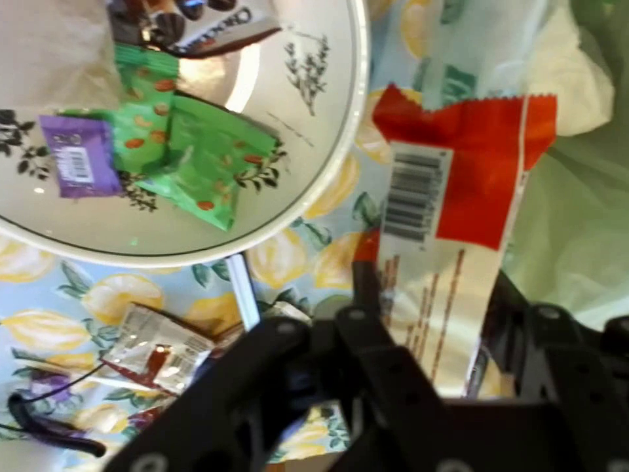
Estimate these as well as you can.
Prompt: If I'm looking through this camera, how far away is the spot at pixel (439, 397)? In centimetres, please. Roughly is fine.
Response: Estimated at 9 centimetres.

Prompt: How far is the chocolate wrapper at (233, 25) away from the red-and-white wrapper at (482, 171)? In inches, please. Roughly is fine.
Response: 10 inches or so.

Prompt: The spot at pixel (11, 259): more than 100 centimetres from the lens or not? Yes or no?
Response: no

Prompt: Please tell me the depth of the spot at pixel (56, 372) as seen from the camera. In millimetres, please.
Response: Roughly 601 millimetres.

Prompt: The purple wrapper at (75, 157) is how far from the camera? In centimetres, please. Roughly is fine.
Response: The camera is 38 centimetres from the purple wrapper at (75, 157).

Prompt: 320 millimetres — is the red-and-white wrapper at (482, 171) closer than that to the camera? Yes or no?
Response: yes

